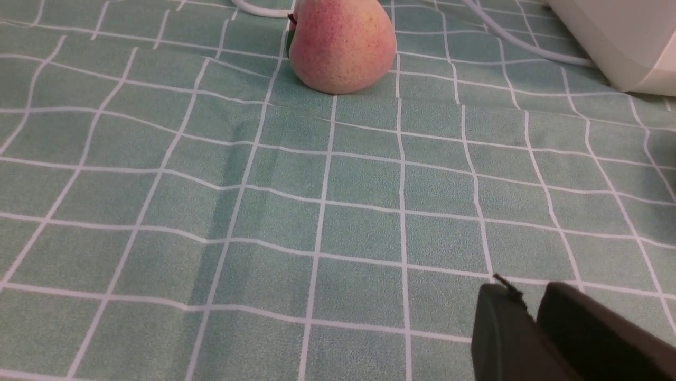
Pixel (72,81) lies at roughly 30 cm from the camera.
The photo places pixel (626,141) at a depth of 35 cm.
The depth of pixel (314,237) exceeds that of pixel (314,319) by 3 cm.
From pixel (57,286) to pixel (314,319) it is 11 cm.
distance from pixel (229,43) to pixel (314,237) is roughly 20 cm
The range from the camera to pixel (57,286) is 21 cm.
In camera coordinates, pixel (160,196) has a depth of 25 cm.
